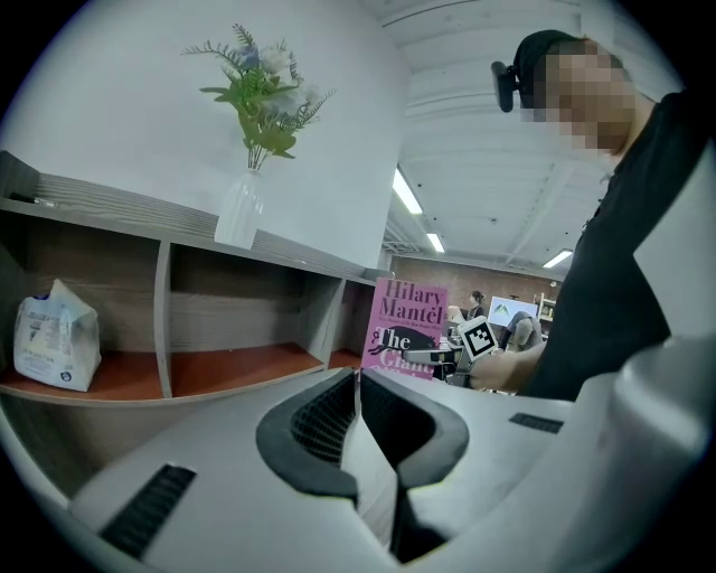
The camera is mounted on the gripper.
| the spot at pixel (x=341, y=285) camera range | 0.37 m |
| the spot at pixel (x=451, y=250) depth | 3.98 m |
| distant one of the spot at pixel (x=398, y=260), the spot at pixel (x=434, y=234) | the spot at pixel (x=398, y=260) |
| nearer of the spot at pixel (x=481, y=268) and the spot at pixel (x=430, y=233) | the spot at pixel (x=430, y=233) |
